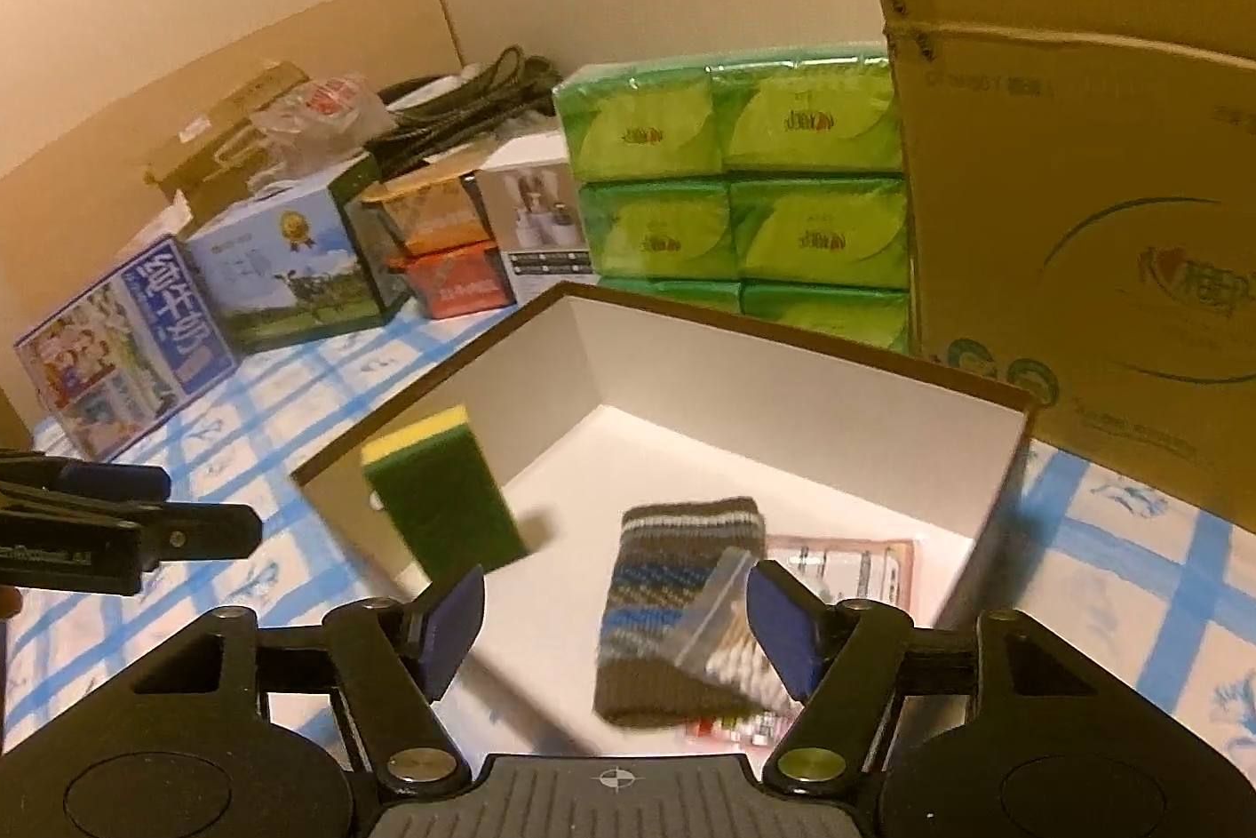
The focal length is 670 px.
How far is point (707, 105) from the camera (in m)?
0.430
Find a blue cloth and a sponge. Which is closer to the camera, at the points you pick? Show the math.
Blue cloth: pixel (1098, 543), depth ~ 31.2 cm
Sponge: pixel (427, 471), depth ~ 38.1 cm
Comparison: 31.2 < 38.1
Closer: blue cloth
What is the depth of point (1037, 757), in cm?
5.1
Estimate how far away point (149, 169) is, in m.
1.132
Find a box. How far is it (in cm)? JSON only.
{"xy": [1108, 5], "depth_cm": 20.4}
